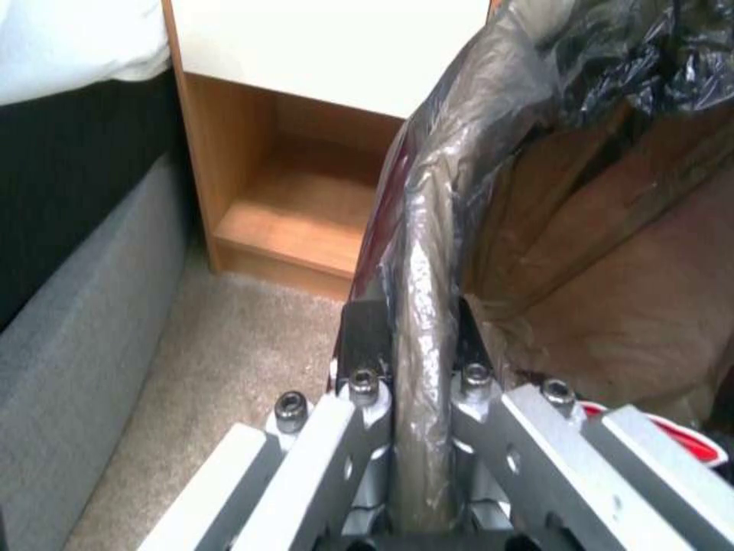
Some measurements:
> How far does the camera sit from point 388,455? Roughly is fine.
about 10 centimeters
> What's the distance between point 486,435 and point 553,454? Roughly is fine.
about 2 centimeters
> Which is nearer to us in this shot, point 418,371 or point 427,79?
point 418,371
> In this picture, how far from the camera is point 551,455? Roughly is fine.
about 8 centimeters
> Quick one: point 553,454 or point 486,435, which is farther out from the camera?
point 486,435
